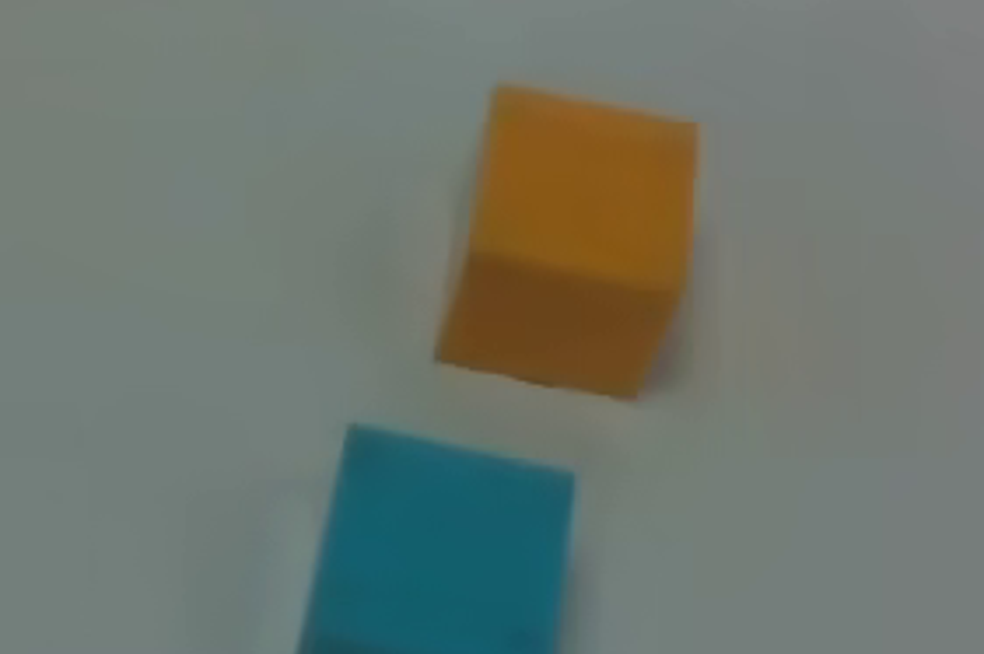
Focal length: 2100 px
**Question:** If the image is turned a quarter turn counterclockwise, does the orange block at pixel [583, 211] end up higher or lower than the matte light blue cube at pixel [428, 645]?
(1) lower
(2) higher
**Answer:** 2

**Question:** If the photo were rotated 180 degrees, would the matte light blue cube at pixel [428, 645] be to the left or right of the orange block at pixel [583, 211]?
(1) right
(2) left
**Answer:** 1

**Question:** If a loop walks image rows from top to bottom, which of the orange block at pixel [583, 211] or the matte light blue cube at pixel [428, 645] does it hit first?
(1) the orange block
(2) the matte light blue cube
**Answer:** 1

